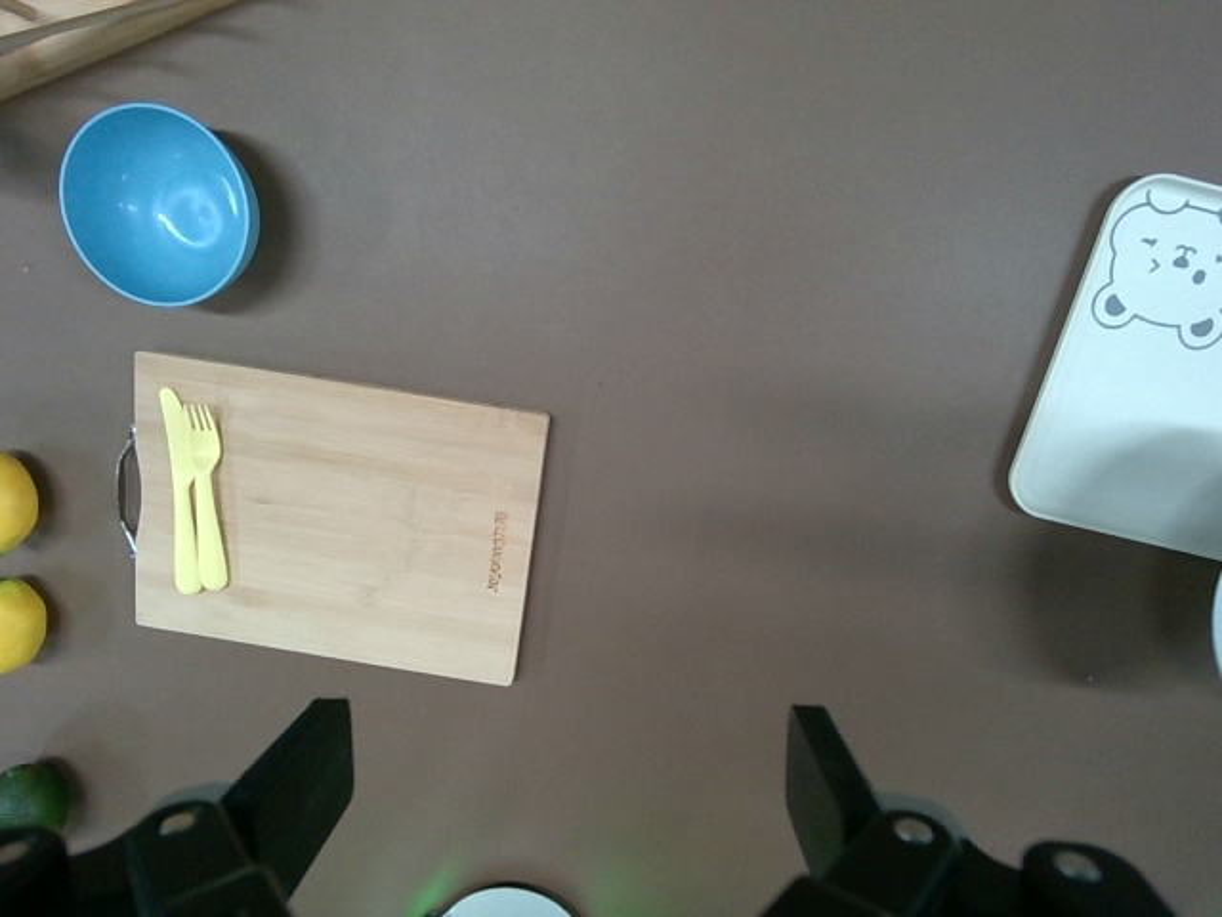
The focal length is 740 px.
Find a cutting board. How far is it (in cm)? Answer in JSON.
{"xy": [379, 507], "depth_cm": 60.3}
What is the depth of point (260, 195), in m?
0.562
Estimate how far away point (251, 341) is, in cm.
58.6
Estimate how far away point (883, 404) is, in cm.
58.5
